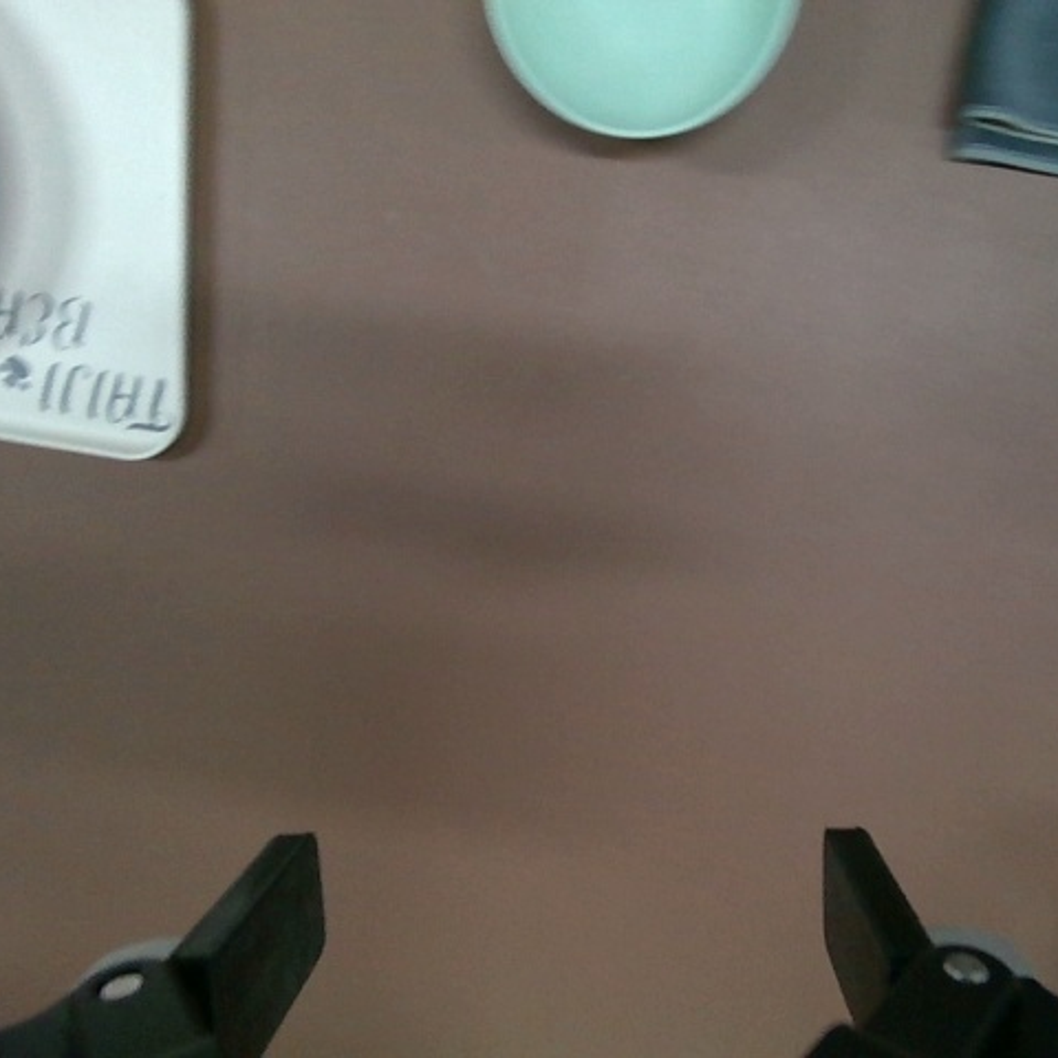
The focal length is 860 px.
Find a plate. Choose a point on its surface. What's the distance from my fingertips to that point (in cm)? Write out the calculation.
Where the fingertips would meet: at (575, 843), depth ≈ 16.4 cm
Plate: at (622, 67), depth ≈ 40.8 cm
Forward = object depth − fingertip depth = 40.8 − 16.4 = 24.4 cm
Right of the fingertips ≈ 0.7 cm
Down from the fingertips ≈ -28.4 cm
Total distance = √(forward² + right² + down²) = √(24.4² + 0.7² + (-28.4)²) = 37.4 cm
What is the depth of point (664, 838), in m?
0.528
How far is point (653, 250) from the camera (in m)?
0.442
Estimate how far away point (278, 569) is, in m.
0.508
